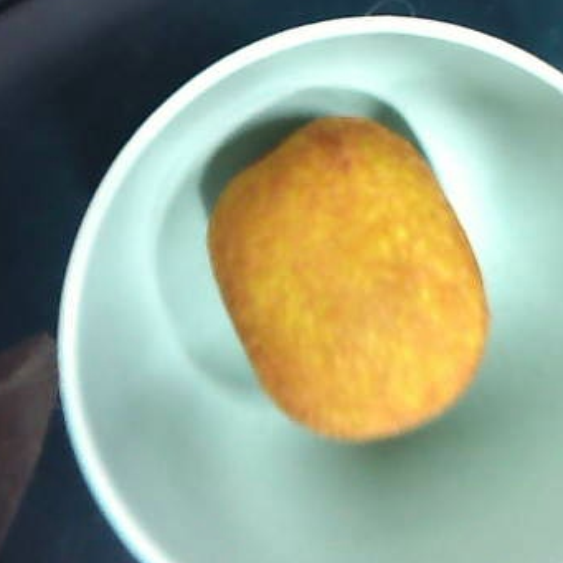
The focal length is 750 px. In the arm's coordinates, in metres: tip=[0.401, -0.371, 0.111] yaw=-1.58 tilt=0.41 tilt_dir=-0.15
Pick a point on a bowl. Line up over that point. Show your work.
Bowl: at (202, 476)
Spot straight below the gripper: (334, 323)
Gap right in the image ≈ -0.028 m
Gap up in the image ≈ -0.034 m
Image right, in the arm's axes = (cos(yaw), sin(yaw)) = (cos(-1.58), sin(-1.58)) = (-0.009, -1.000)
Image up, in the arm's axes = (-sin(yaw), cos(yaw)) = (1.000, -0.009)
Move = gap right × image right + gap up × image up = -0.028 × (-0.009, -1.000) + (-0.034) × (1.000, -0.009) = (-0.034, 0.028) m
Goal = tip + move = (0.401, -0.371) + (-0.034, 0.028) = (0.367, -0.343) m
Length of the move = √((-0.034)² + 0.028²) = 0.044 m
Lined up before moving (within 0.02 m)? 0.044 ≥ 0.02, so no
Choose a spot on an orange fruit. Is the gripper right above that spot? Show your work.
Orange fruit: at (345, 268)
Spot straight below the gripper: (334, 323)
Gap right in the image ≈ 0.003 m
Gap up in the image ≈ 0.011 m
Image right, in the arm's axes = (cos(yaw), sin(yaw)) = (cos(-1.58), sin(-1.58)) = (-0.009, -1.000)
Image up, in the arm's axes = (-sin(yaw), cos(yaw)) = (1.000, -0.009)
Move = gap right × image right + gap up × image up = 0.003 × (-0.009, -1.000) + 0.011 × (1.000, -0.009) = (0.011, -0.003) m
Goal = tip + move = (0.401, -0.371) + (0.011, -0.003) = (0.412, -0.374) m
Length of the move = √(0.011² + (-0.003)²) = 0.011 m
Lined up (within 0.02 m)? 0.011 < 0.02, so yes
